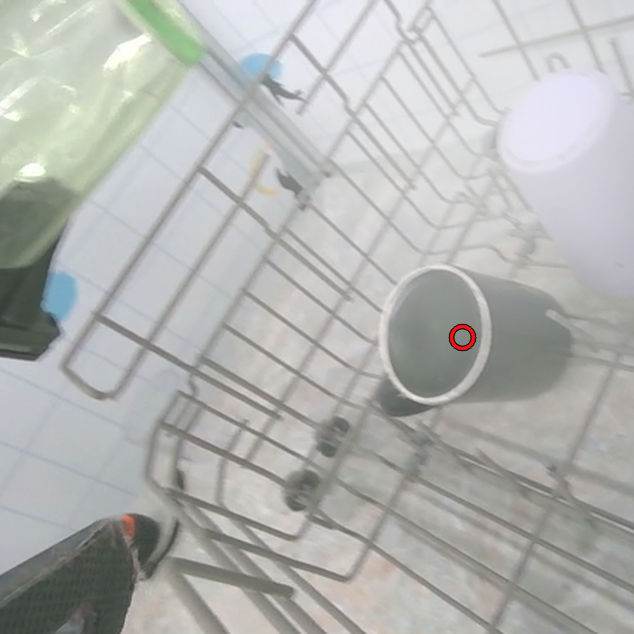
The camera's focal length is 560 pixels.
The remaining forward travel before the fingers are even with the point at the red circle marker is 8.2 in.
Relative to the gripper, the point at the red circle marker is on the right.
